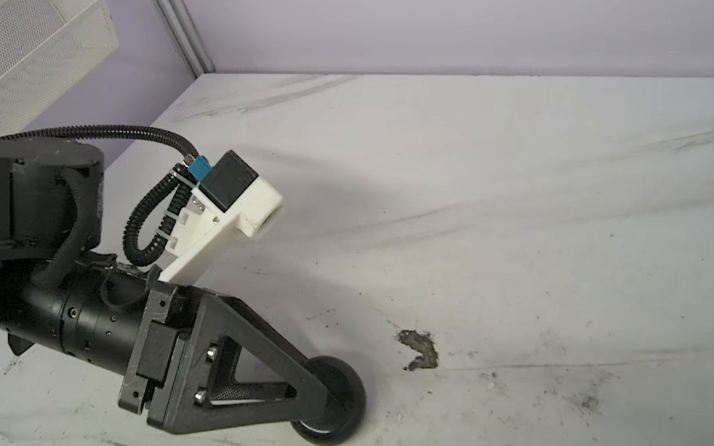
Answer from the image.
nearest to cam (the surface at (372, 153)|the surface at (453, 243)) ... the surface at (453, 243)
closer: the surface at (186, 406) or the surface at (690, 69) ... the surface at (186, 406)
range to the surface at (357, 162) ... 45.4 centimeters
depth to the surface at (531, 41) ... 47.6 centimeters
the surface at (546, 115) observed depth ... 42.6 centimeters
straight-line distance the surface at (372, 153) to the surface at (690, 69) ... 24.4 centimeters
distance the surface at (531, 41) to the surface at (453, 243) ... 22.2 centimeters
